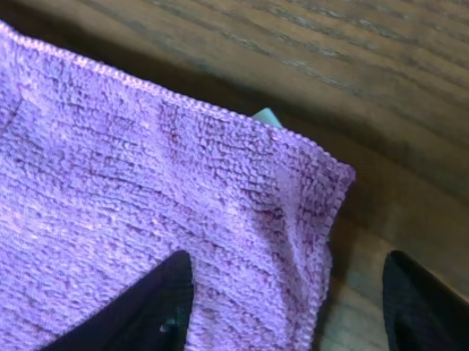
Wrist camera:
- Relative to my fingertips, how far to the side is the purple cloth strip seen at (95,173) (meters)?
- From here, 0.068 m to the left.
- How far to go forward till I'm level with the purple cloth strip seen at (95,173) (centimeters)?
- Estimated 4.4 cm.
